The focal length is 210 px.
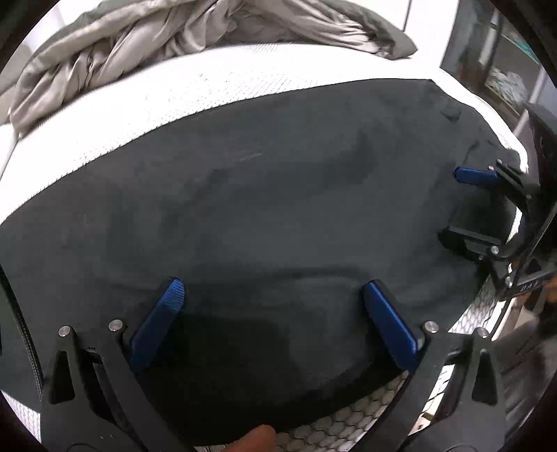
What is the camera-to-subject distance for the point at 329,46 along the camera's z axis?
50.2 cm

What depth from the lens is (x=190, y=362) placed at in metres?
0.10

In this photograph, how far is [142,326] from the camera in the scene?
0.221ft

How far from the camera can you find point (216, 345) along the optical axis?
10.2 centimetres
